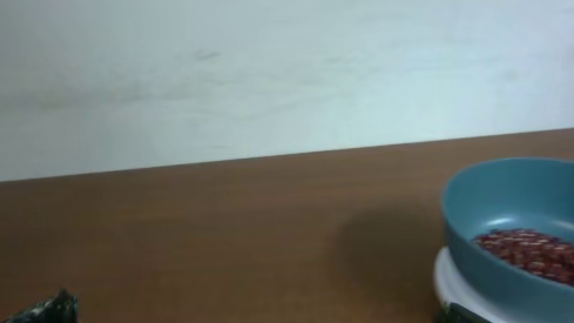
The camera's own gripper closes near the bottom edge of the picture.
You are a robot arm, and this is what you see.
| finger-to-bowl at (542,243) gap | 35 cm. |
